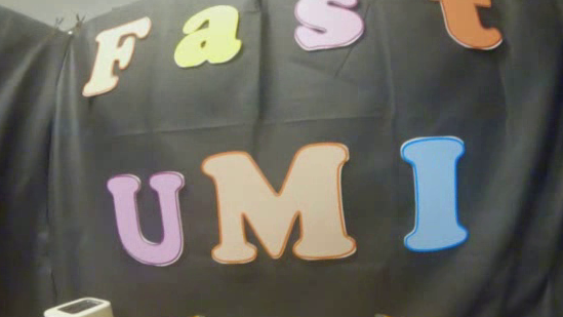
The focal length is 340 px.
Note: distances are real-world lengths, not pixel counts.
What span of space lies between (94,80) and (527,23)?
1490 mm

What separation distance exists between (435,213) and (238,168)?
1.722 ft

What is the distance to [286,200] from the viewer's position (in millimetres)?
824

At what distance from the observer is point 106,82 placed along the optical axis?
41.84 inches

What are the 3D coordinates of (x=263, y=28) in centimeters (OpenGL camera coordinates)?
(-5.8, 45.1, -93.5)

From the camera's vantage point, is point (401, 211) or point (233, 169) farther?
point (233, 169)

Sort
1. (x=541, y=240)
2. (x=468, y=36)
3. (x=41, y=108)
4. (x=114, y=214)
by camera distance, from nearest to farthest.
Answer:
(x=541, y=240) < (x=468, y=36) < (x=114, y=214) < (x=41, y=108)

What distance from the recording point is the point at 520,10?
0.722 meters

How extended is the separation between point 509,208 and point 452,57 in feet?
1.578

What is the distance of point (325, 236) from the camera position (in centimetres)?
79.1

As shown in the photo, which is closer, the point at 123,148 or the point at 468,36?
the point at 468,36

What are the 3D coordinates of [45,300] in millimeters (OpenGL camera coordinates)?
(-892, -568, -889)

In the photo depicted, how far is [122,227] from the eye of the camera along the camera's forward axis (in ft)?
3.019

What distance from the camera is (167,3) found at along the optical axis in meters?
1.078

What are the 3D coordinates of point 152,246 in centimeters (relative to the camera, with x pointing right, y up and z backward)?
(-38.1, -28.5, -88.2)

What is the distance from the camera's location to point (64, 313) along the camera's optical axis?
0.659 metres

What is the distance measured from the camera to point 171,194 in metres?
0.892

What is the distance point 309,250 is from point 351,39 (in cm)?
66.0

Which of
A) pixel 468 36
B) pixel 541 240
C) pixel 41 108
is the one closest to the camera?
pixel 541 240

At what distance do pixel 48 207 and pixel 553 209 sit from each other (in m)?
1.682

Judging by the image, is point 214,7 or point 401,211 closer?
point 401,211

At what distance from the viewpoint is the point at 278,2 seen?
946 mm

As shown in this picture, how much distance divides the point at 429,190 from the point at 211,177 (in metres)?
0.569
